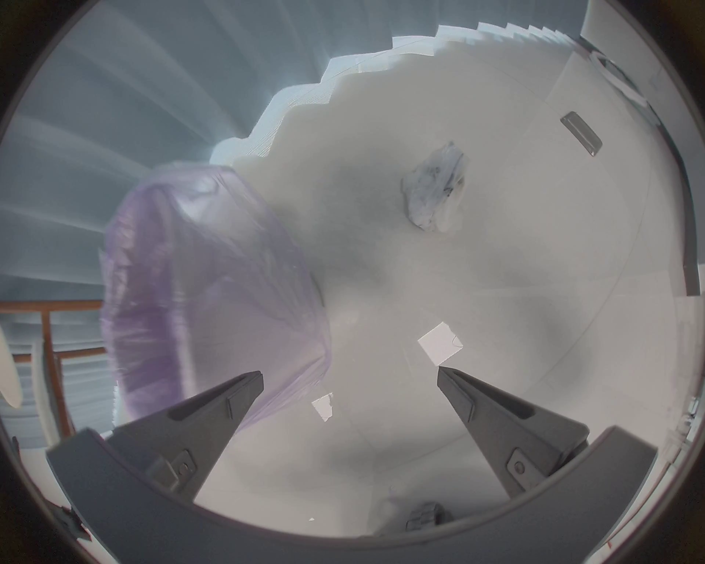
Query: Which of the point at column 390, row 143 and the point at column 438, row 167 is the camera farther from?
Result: The point at column 390, row 143
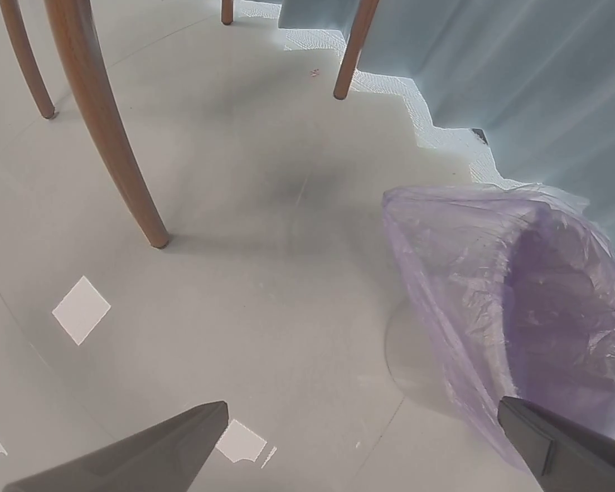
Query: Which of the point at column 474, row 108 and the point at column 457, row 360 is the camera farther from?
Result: The point at column 474, row 108
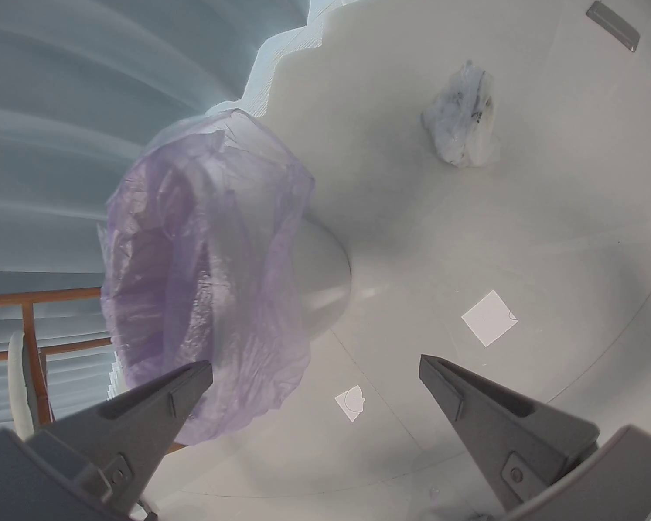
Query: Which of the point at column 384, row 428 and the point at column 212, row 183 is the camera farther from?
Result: The point at column 384, row 428
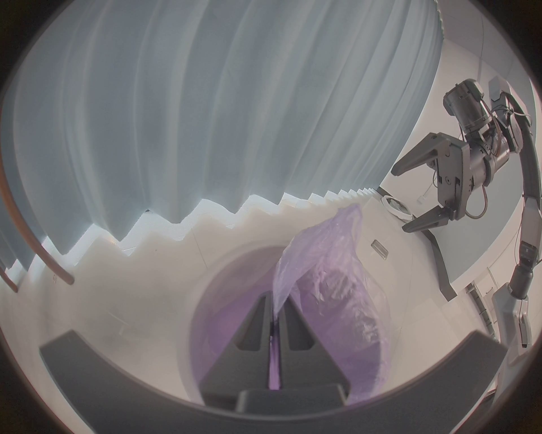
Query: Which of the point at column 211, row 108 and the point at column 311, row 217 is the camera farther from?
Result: The point at column 311, row 217
